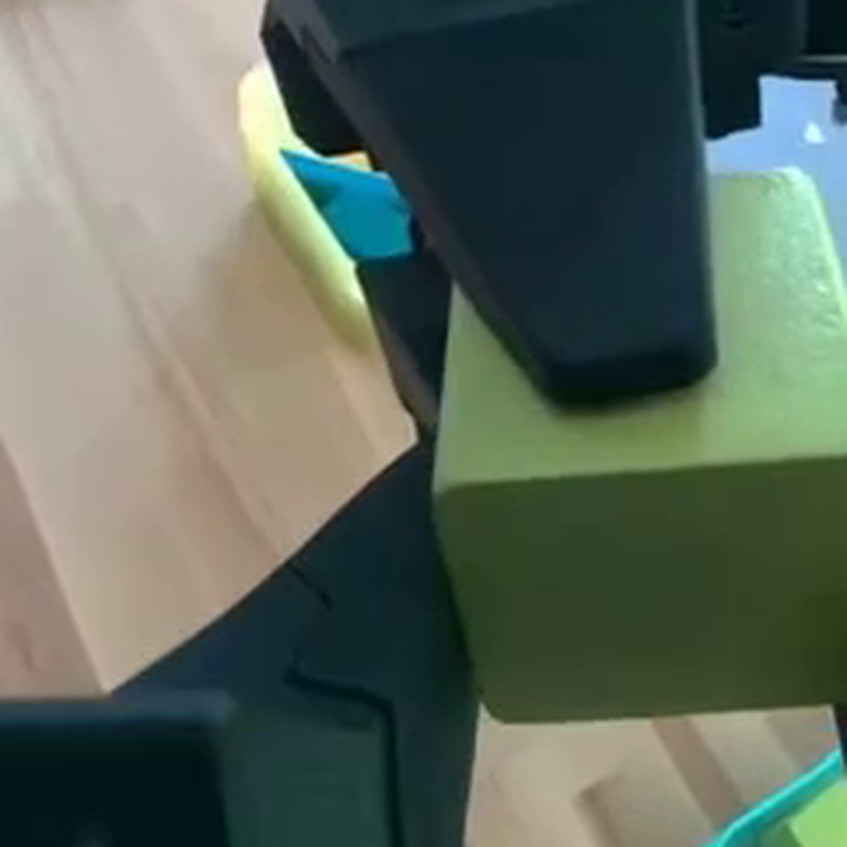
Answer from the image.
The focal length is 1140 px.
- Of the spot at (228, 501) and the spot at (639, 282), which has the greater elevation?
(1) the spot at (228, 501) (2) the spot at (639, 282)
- 2
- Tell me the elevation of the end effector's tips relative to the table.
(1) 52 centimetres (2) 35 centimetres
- 2
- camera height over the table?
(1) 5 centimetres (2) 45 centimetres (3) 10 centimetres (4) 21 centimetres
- 2
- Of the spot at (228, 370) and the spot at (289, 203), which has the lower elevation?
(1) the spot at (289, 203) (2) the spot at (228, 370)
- 2
